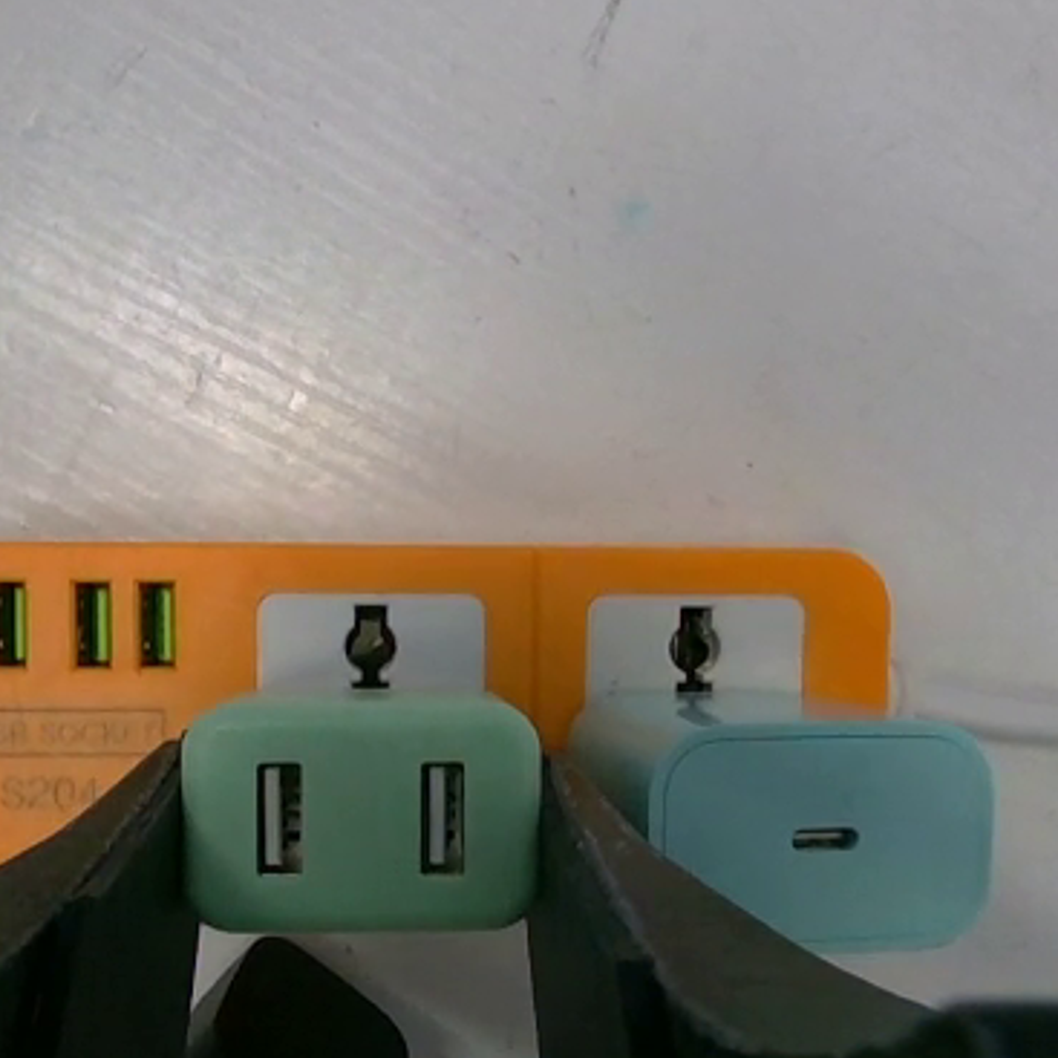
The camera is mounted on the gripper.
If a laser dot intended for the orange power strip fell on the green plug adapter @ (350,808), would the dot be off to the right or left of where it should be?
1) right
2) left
1
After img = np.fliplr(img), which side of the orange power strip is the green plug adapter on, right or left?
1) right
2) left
2
